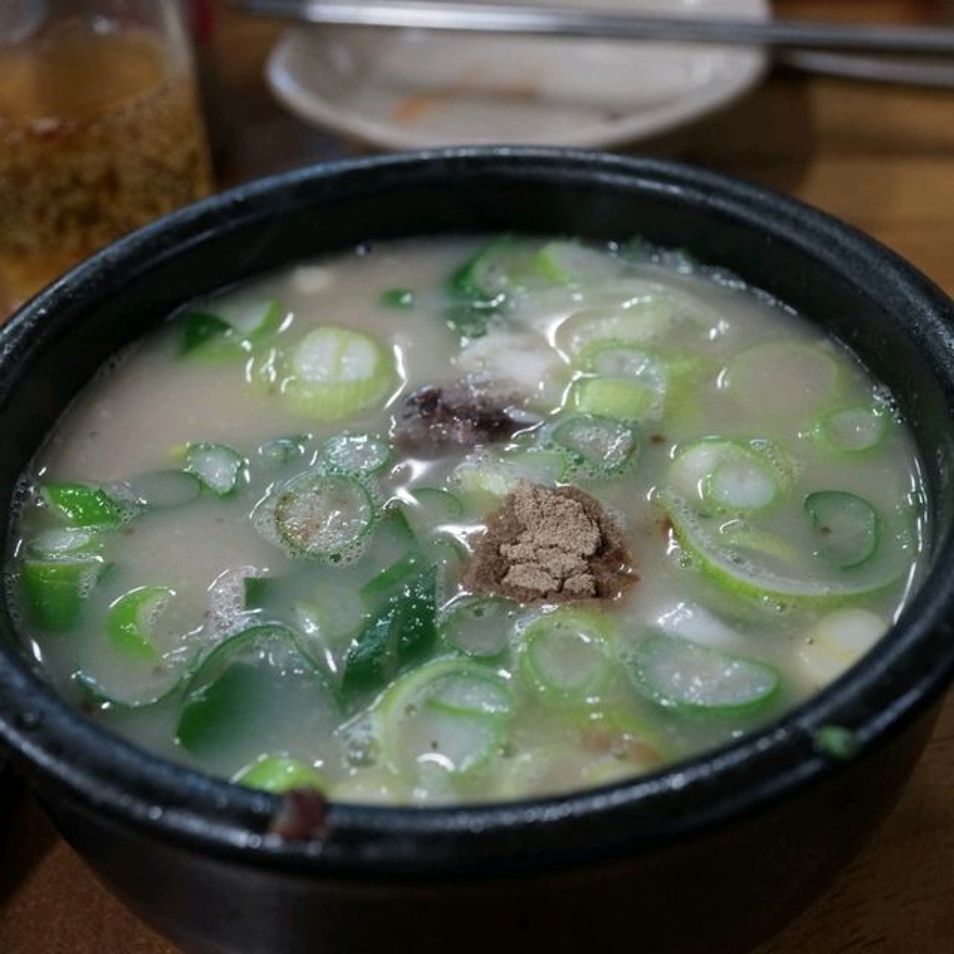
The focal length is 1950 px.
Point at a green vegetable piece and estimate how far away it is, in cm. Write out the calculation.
Location: (251, 695)
Edges: (178, 738), (310, 659)
Apparent size = sqrt((310 - 178)^2 + (738 - 659)^2) = 154 px
Real size ≈ 2.5 cm
Depth = focal length * real size / apparent size = 1950 * 2.5 / 154 = 31.7 cm
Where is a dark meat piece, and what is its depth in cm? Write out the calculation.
Location: (456, 418)
Edges: (397, 425), (526, 421)
Apparent size = sqrt((526 - 397)^2 + (425 - 421)^2) = 129 px
Real size ≈ 2.5 cm
Depth = focal length * real size / apparent size = 1950 * 2.5 / 129 = 37.8 cm
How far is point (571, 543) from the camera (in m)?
0.34
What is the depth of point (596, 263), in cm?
40.9
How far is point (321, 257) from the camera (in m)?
0.42
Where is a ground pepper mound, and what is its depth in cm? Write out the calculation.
Location: (550, 549)
Edges: (474, 549), (628, 550)
Apparent size = sqrt((628 - 474)^2 + (550 - 549)^2) = 154 px
Real size ≈ 2.7 cm
Depth = focal length * real size / apparent size = 1950 * 2.7 / 154 = 34.2 cm
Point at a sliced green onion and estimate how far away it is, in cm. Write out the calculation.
Location: (749, 568)
Edges: (674, 532), (880, 589)
Apparent size = sqrt((880 - 674)^2 + (589 - 532)^2) = 214 px
Real size ≈ 3.7 cm
Depth = focal length * real size / apparent size = 1950 * 3.7 / 214 = 33.7 cm
